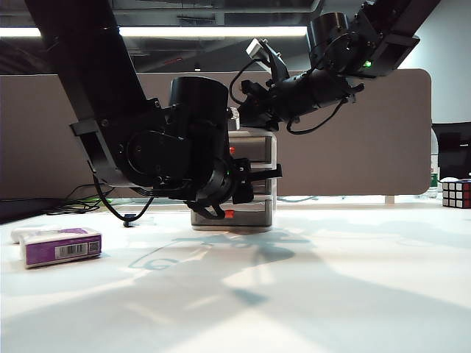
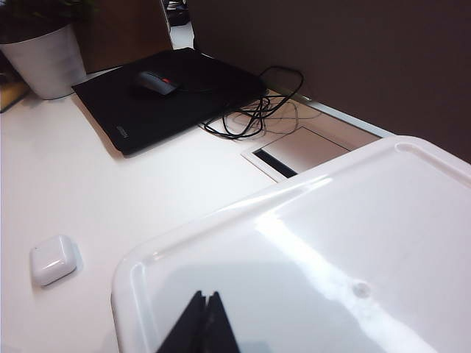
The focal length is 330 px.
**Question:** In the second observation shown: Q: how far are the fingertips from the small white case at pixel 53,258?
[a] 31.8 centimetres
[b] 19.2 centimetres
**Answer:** a

